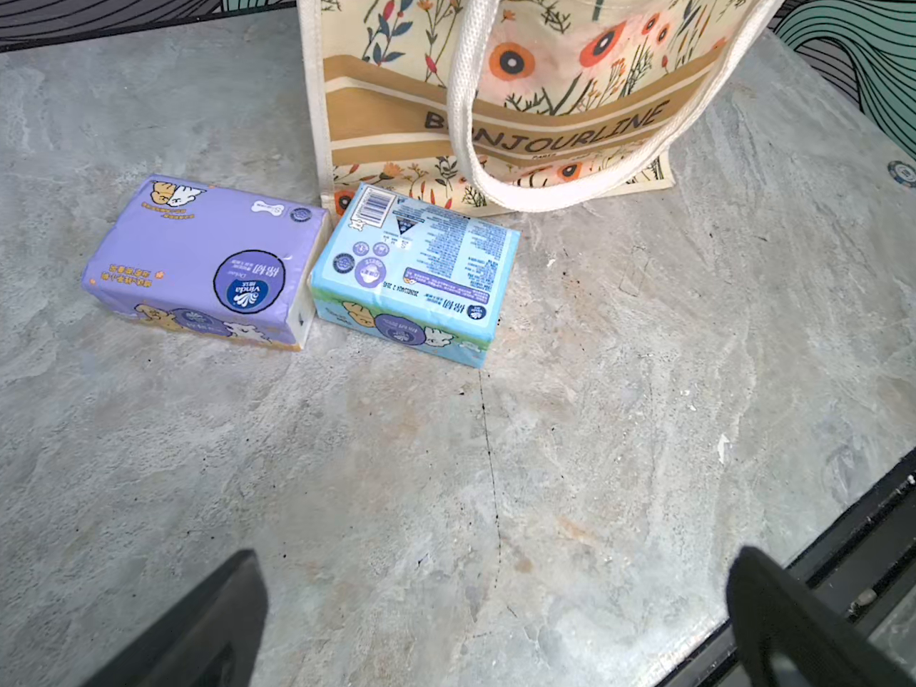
- Which way must the camera pan, right or left, for the purple plastic-wrapped tissue pack @ [203, 260] to arrive at the middle of the frame?
- Left
- If I nudge the purple plastic-wrapped tissue pack @ [203, 260] closer to the light blue pack @ [413, 267], which way does it travel in the photo, right or left?
- Right
